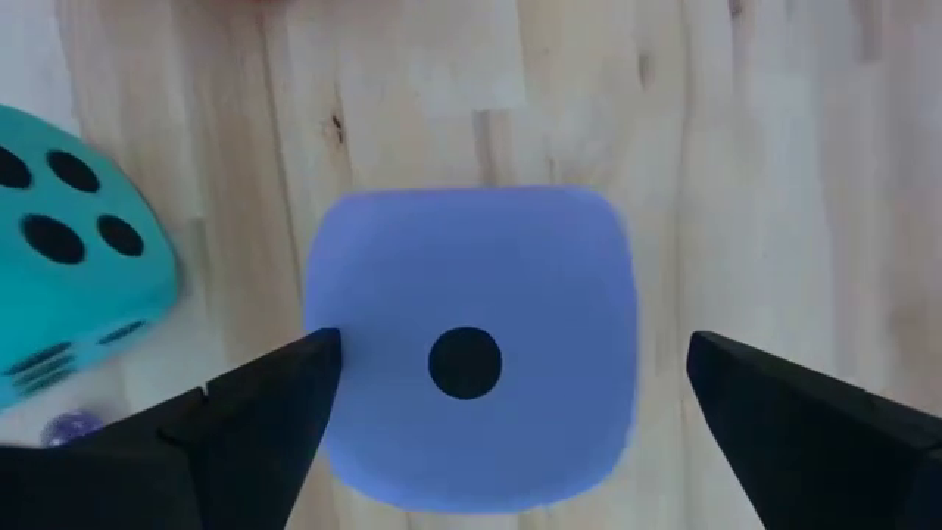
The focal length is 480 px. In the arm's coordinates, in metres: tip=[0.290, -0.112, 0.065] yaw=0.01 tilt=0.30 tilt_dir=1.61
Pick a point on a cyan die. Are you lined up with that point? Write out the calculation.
Cyan die: pixel (86, 264)
Spot straight below the gripper: (519, 348)
Offset right in the image ~ -0.126 m
Offset up in the image ~ 0.016 m
Image right, in the arm's axes = (cos(yaw), sin(yaw)) = (cos(0.01), sin(0.01)) = (1.000, 0.010)
Image up, in the arm's axes = (-sin(yaw), cos(yaw)) = (-0.010, 1.000)
Move = offset right * image right + offset up * image up = -0.126 * (1.000, 0.010) + 0.016 * (-0.010, 1.000) = (-0.126, 0.015) m
Target = tip + move = (0.290, -0.112) + (-0.126, 0.015) = (0.164, -0.097) m
Distance to move = sqrt((-0.126)**2 + 0.015**2) = 0.127 m
Lined up (within 0.02 m)? 0.127 >= 0.02, so no
